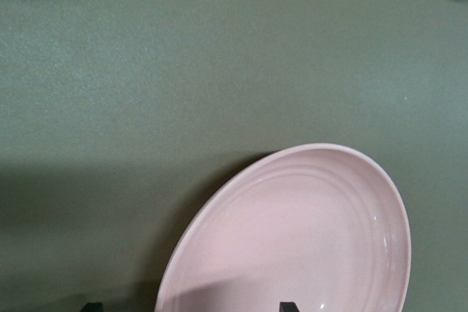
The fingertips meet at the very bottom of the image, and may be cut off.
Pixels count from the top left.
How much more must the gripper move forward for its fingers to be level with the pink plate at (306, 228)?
Close to 5.4 centimeters.
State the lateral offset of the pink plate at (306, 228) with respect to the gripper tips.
About 7.4 centimeters to the right, I think.
